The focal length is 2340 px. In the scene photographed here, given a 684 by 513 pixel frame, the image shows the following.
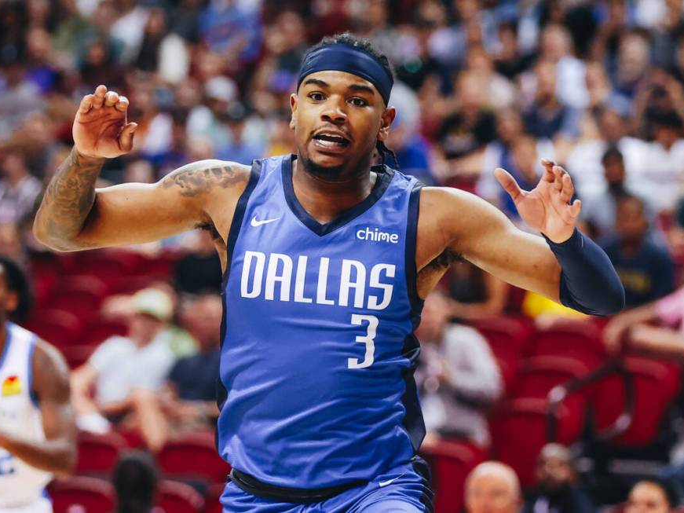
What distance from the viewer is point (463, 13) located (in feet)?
80.9

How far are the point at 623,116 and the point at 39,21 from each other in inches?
406

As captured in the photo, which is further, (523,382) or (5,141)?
(5,141)

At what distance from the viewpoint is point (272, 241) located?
6.44m

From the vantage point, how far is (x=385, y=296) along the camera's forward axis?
6.33 metres

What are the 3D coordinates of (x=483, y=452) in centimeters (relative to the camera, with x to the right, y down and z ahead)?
(80, 111, 1330)

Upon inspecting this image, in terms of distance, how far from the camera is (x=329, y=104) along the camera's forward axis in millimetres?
6371

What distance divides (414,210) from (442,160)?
1527cm

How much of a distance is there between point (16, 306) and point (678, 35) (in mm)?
12004

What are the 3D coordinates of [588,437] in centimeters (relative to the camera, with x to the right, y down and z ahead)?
(148, 109, 1410)

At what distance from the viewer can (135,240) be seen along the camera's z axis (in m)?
6.77

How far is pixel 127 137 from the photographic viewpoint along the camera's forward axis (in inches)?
251

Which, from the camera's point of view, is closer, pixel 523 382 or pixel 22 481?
pixel 22 481

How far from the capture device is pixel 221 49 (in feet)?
90.9

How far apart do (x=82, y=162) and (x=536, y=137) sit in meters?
14.6

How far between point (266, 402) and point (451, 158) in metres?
15.4

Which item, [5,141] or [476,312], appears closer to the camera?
[476,312]

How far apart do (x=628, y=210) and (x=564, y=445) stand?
2563 mm

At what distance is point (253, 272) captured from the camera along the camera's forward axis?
6375 mm

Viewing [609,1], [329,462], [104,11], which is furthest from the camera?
[104,11]

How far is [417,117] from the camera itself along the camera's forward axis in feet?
75.2

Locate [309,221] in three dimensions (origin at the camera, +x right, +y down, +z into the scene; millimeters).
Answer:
(-89, -96, 6504)

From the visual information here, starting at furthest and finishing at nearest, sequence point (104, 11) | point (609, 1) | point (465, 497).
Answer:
point (104, 11) → point (609, 1) → point (465, 497)
